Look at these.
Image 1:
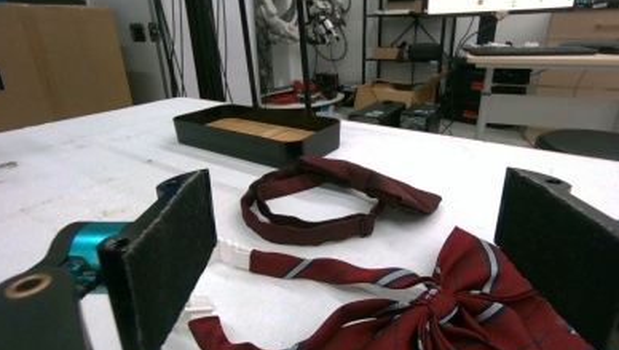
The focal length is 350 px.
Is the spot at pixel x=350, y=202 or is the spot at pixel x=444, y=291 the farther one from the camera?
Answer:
The spot at pixel x=350, y=202.
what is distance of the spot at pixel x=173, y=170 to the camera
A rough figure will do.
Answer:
0.35 metres.
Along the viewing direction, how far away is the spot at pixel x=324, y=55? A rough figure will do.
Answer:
3.40 metres.
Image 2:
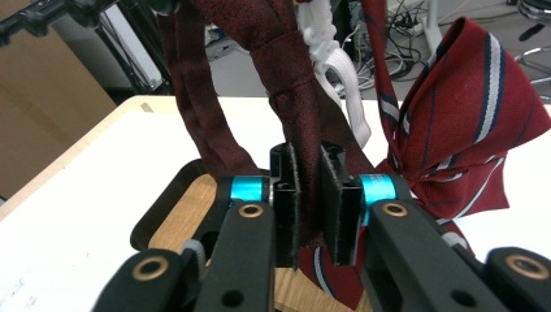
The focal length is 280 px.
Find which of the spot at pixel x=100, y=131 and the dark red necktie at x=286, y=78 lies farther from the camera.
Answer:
The spot at pixel x=100, y=131.
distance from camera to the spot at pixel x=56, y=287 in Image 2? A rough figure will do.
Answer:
0.26 metres.
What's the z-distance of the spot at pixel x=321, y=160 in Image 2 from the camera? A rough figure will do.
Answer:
0.10 metres.
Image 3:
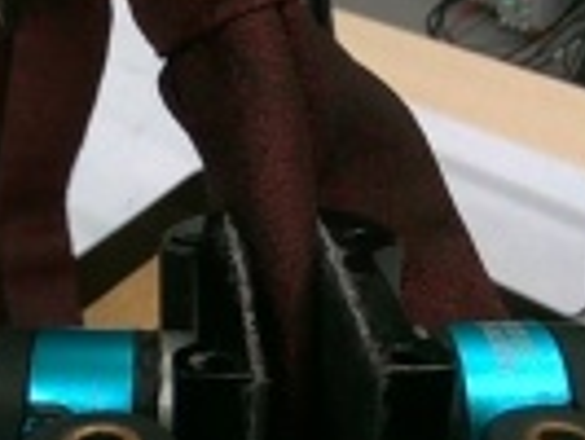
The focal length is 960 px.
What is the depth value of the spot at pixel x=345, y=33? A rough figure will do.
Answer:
0.46 metres.
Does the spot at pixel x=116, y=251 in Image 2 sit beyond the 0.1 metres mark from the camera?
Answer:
Yep.
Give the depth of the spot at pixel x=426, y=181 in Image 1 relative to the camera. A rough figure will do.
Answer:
0.31 metres.
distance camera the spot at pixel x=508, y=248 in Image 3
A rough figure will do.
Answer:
0.34 metres.
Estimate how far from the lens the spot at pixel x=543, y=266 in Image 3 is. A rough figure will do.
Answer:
0.33 metres.
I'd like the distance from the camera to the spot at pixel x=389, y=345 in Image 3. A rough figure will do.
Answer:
0.08 metres.
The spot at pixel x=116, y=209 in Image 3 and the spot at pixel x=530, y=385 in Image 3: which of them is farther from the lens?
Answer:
The spot at pixel x=116, y=209 in Image 3.
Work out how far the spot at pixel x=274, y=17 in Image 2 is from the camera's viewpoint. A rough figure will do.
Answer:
0.09 metres.
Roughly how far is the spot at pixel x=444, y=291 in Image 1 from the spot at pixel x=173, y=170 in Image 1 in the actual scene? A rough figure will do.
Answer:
0.29 metres.
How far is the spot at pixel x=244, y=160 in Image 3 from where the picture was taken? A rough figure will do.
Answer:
0.10 metres.
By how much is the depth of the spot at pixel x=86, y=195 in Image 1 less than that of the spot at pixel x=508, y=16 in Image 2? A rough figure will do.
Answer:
1.11 metres.
